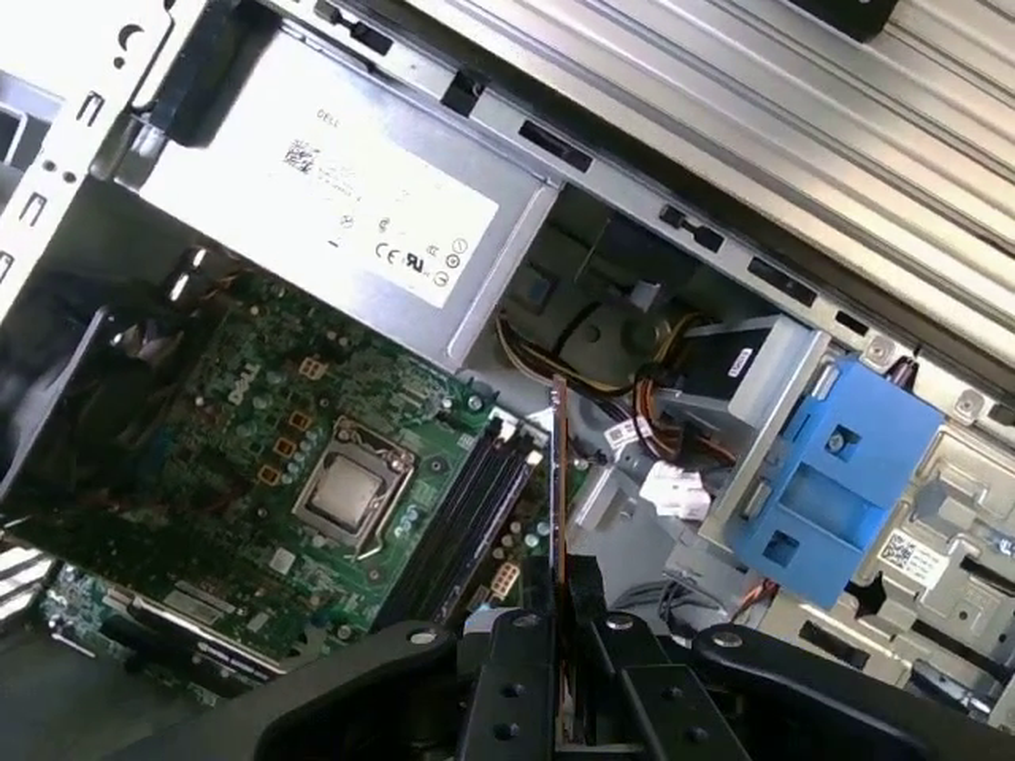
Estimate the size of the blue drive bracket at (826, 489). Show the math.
Real size ≈ 8.1 cm
Endpoints: (773, 579), (891, 383)
Apparent size = sqrt((891 - 773)^2 + (579 - 383)^2) = 229 px
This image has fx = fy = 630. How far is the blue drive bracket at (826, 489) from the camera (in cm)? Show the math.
Distance = focal length * real size / apparent size = 630 * 8.1 / 229 = 22.3 cm
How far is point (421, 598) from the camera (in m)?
0.368
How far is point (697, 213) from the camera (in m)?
0.216
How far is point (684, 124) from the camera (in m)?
0.378
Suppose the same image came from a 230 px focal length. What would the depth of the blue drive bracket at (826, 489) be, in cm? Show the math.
Distance = focal length * real size / apparent size = 230 * 8.1 / 229 = 8.1 cm
